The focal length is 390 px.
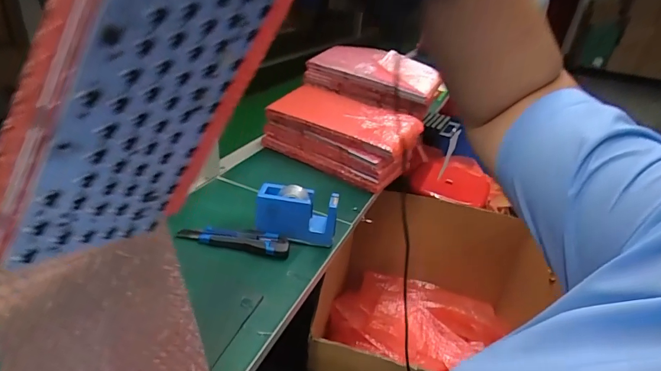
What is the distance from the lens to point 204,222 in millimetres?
664

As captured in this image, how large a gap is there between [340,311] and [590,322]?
3.137 feet

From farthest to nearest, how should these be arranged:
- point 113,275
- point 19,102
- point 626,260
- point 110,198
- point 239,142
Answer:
1. point 239,142
2. point 113,275
3. point 110,198
4. point 626,260
5. point 19,102

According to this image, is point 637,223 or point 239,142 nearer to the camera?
point 637,223

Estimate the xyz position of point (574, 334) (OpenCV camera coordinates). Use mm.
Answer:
(142, 87, 228)

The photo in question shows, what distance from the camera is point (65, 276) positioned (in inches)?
11.63

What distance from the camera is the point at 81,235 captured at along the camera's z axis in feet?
0.905

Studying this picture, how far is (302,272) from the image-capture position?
0.597 metres

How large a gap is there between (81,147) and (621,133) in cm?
36.4

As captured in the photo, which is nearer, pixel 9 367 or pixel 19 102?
pixel 19 102

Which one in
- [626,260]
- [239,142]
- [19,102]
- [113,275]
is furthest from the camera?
[239,142]

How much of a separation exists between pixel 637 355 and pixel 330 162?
68.3 centimetres

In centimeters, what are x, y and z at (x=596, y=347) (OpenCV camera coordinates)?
(14.6, 8.9, 21.4)

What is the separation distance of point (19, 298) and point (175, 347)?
141 mm

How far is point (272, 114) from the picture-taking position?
89.6cm

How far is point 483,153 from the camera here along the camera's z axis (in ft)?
1.291

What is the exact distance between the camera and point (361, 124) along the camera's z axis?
2.827 feet

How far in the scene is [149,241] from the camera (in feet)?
1.186

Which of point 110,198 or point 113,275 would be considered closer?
point 110,198

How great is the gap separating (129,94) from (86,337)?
200mm

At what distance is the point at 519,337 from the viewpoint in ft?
0.830

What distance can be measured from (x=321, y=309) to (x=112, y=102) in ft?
3.235

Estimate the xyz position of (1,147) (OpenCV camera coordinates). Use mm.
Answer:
(-187, -22, 222)
